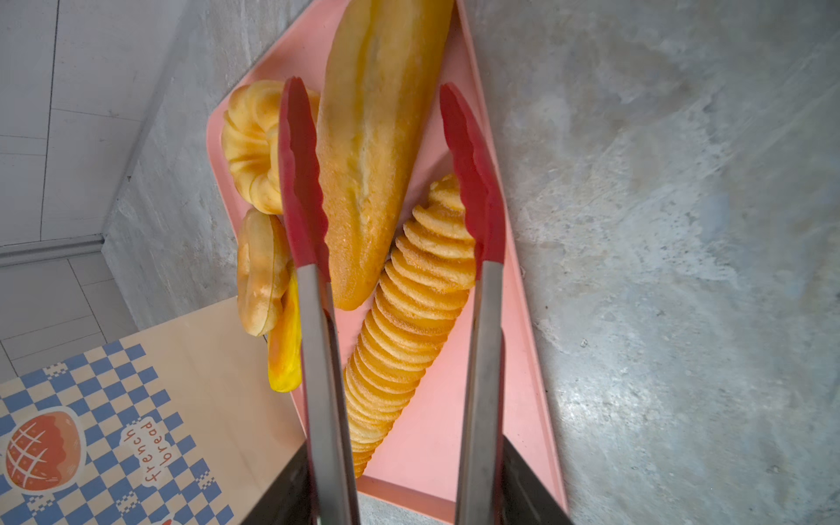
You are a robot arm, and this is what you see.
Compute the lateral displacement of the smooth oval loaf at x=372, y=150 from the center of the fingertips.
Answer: left 2.0 cm
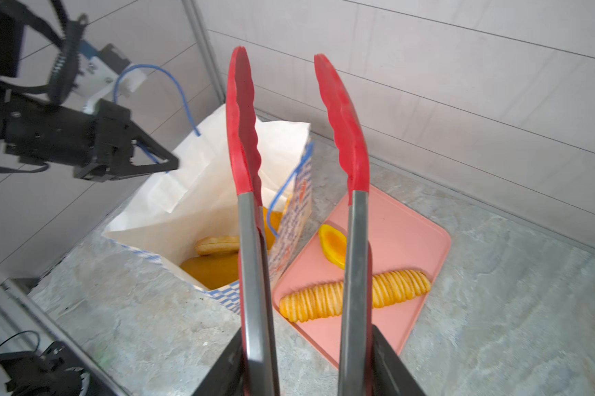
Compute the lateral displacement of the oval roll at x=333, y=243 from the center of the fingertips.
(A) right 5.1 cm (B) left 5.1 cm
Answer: (A)
